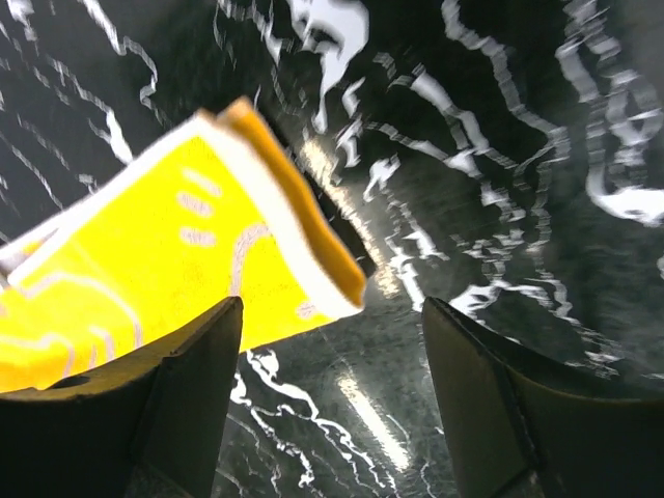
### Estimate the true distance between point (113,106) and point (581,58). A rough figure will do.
around 204mm

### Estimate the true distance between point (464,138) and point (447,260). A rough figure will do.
around 58mm

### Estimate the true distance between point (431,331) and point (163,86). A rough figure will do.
around 160mm

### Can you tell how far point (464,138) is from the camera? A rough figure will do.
around 163mm

